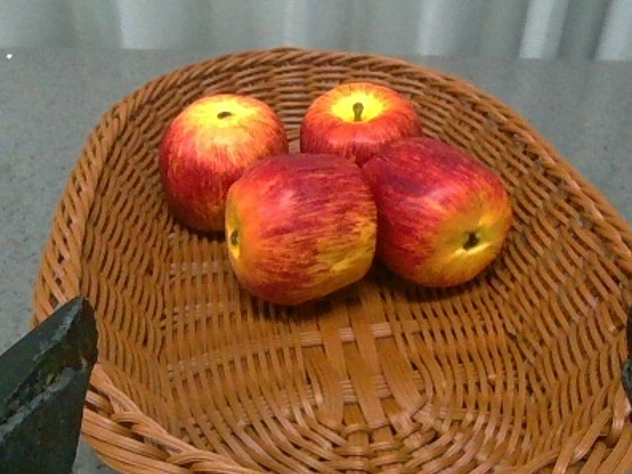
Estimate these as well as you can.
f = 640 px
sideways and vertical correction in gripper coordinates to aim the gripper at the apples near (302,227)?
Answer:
left: 0.2 inches, down: 3.3 inches
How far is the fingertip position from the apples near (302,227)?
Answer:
approx. 6.4 inches
